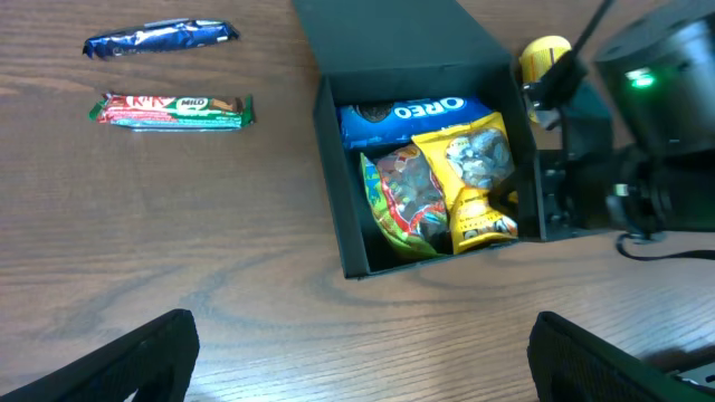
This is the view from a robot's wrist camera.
Q1. Pretend the robot grabs the blue Oreo packet at (375, 123) and brings it to the green packet at (142, 113). Does the gripper carry it left or right in the frame?
A1. left

Q2. Given the yellow snack packet at (465, 150), is the dark-blue glossy plastic snack packet at (170, 35) down or up from it in the picture?
A2. up

Q3. is the green packet at (142, 113) more than 0.017 metres across
A3. yes

Q4. The location of the dark-blue glossy plastic snack packet at (170, 35): how do I move the green packet at (142, 113) there, using the camera's left/right, up/down and forward/back?
A4. 0.013 metres right / 0.083 metres up / 0.024 metres forward

Q5. Measured from the camera's view, what's the offset of the blue Oreo packet at (375, 123) from the yellow snack packet at (465, 150) in left/right, up/down and forward/back?
A5. 0.089 metres left / 0.026 metres up / 0.001 metres back

